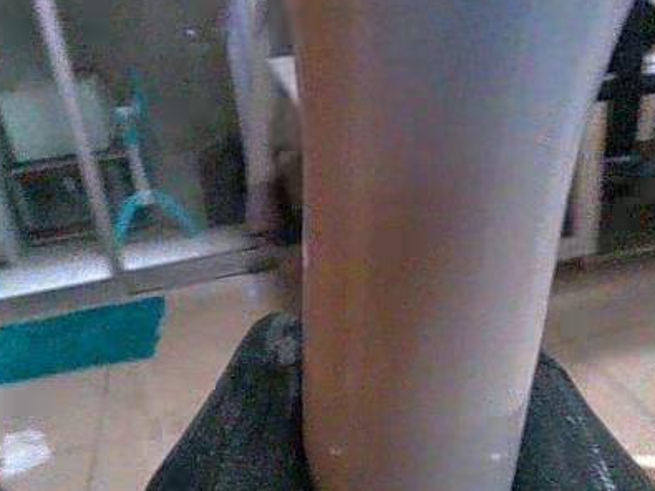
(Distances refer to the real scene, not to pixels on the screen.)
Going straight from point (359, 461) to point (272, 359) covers 1.6 cm.
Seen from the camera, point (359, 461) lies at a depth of 5.9 cm.
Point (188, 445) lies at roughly 7.1 cm from the camera.
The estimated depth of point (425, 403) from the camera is 5.7 cm.
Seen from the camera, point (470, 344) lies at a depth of 5.6 cm.
